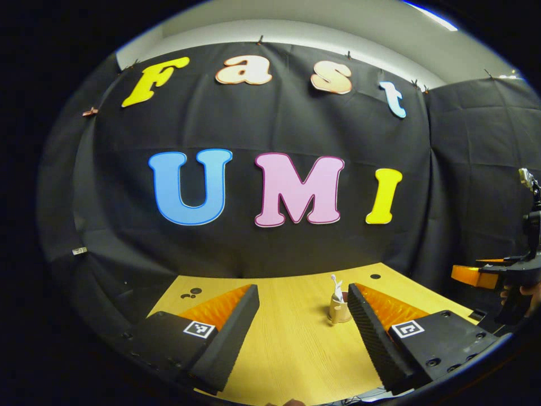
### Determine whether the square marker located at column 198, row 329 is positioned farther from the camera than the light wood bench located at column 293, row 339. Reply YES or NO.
NO

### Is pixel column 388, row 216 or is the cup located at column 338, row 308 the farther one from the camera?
pixel column 388, row 216

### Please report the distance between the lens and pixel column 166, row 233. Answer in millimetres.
about 646 millimetres

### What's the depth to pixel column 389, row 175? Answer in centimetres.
about 68.6 centimetres

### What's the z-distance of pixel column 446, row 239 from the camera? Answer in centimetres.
about 57.0 centimetres

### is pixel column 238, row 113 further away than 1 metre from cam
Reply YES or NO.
NO

